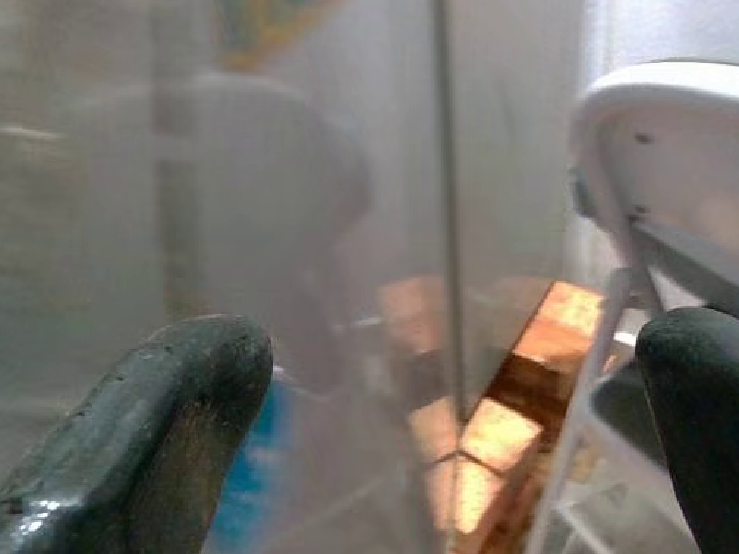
the surface at (642, 129) observed depth - 34 cm.
Distance (the surface at (565, 298), the surface at (656, 113)) - 67 cm.
the surface at (464, 229) distance to camera - 61 cm.
the surface at (610, 110) camera depth - 35 cm.
